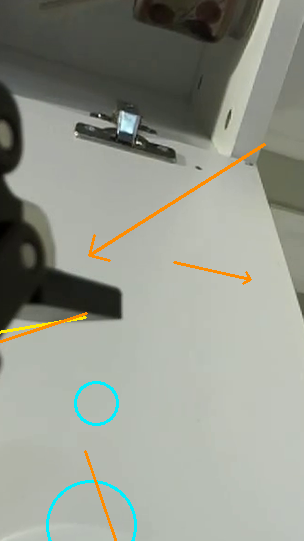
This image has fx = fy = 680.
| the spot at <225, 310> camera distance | 31.6 cm |
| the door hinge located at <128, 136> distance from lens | 47.1 cm |
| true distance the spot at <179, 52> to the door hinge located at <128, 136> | 29.3 cm |
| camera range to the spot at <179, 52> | 73.0 cm |
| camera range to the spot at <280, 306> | 33.2 cm |
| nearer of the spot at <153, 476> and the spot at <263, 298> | The spot at <153, 476> |
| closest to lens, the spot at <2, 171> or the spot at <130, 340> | The spot at <2, 171> |
